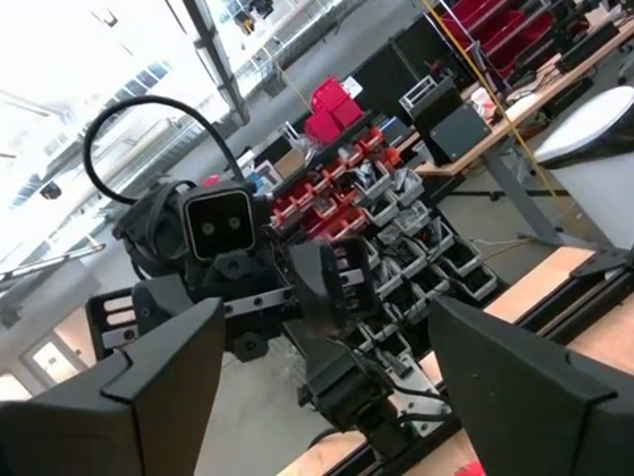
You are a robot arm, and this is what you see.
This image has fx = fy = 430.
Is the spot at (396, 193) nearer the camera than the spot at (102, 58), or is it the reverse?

spot at (396, 193)

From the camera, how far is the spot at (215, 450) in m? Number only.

3.18

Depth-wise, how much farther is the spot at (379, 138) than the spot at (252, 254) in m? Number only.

1.86

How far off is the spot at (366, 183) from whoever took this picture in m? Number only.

2.11

